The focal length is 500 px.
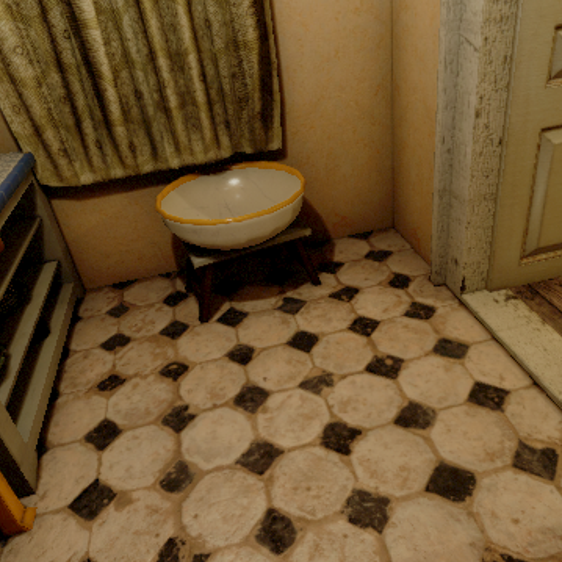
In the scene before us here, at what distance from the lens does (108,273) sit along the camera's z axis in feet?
9.20

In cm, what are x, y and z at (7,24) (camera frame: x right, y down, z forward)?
(-111, -105, 206)

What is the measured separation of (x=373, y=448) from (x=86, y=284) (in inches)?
73.4

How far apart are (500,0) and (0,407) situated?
2.11 m

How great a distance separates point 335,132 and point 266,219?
2.79 feet

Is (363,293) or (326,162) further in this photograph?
(326,162)

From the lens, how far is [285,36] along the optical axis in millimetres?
2358

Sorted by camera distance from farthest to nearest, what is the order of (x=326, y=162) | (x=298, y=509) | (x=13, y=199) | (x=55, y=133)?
(x=326, y=162) → (x=55, y=133) → (x=13, y=199) → (x=298, y=509)

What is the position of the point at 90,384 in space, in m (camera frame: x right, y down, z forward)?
(-0.80, 0.43, 2.16)

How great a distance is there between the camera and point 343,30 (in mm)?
2392

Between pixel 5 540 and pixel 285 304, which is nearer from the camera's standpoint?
pixel 5 540

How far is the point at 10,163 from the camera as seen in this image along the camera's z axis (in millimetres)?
2194

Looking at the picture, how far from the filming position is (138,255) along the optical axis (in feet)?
9.15

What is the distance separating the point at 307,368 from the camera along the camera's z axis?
2063mm

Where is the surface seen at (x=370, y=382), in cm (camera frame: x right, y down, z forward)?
(35, 39, 195)

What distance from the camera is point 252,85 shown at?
2317 mm

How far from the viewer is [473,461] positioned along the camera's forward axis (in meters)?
1.60

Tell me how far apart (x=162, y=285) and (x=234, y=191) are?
0.66 m

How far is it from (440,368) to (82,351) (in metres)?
1.60

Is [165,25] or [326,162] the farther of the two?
[326,162]

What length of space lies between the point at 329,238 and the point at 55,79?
161cm

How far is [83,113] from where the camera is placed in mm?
2290

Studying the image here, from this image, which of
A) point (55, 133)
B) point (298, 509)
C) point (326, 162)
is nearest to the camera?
point (298, 509)
